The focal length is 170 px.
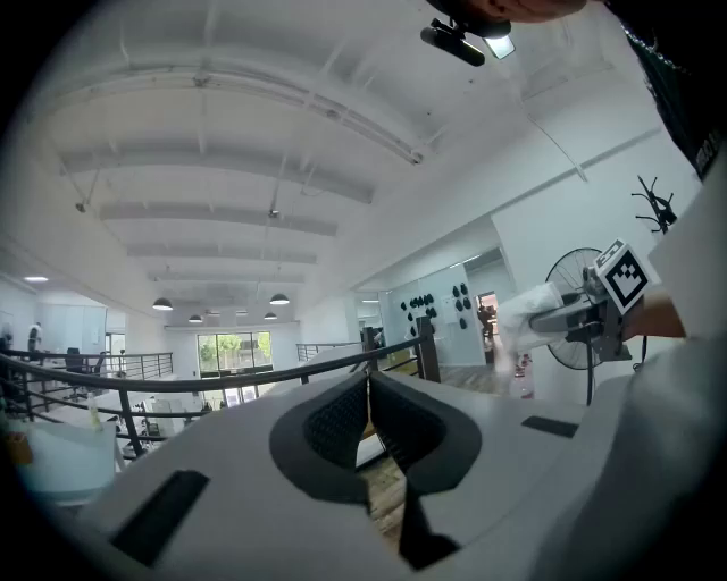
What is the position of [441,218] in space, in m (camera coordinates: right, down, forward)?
(0.952, -0.888, 1.955)

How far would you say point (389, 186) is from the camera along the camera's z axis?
8.769 feet

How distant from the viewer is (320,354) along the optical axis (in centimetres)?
269.1

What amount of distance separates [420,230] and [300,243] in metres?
3.387

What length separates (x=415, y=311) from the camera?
4.532m

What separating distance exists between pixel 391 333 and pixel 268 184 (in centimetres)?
467.3

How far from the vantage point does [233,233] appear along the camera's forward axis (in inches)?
130.16

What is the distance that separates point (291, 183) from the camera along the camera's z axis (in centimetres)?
248.0

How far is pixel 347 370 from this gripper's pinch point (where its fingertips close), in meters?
2.922

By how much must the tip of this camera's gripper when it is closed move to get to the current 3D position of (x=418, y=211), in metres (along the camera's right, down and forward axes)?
(0.744, -1.149, 2.127)

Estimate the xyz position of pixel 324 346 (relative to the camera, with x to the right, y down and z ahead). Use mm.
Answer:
(-1310, 1852, 5279)

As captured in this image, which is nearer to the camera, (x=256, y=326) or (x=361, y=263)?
(x=361, y=263)

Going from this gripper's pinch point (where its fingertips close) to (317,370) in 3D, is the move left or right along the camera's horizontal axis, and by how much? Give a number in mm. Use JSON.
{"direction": "left", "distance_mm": 392}

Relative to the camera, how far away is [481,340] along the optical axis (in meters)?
3.175

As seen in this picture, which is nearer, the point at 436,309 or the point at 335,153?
the point at 335,153

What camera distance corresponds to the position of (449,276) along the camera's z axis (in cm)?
378.9

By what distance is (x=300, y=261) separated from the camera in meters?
4.944

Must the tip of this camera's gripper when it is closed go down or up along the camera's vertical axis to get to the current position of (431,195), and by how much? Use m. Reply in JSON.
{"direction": "up", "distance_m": 1.308}

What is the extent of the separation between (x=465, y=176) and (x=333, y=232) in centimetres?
316.3

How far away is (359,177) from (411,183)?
0.919 meters

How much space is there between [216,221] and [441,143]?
4266 mm

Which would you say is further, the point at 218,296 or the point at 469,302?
the point at 218,296

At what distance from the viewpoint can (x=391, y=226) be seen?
2.672 metres

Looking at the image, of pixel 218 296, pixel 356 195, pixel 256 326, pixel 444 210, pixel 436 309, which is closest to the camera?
pixel 444 210

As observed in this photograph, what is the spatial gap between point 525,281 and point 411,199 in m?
1.837

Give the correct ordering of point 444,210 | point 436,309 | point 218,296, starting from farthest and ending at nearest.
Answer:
point 218,296
point 436,309
point 444,210

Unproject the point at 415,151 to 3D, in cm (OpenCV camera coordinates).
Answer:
(67.8, -187.3, 191.0)
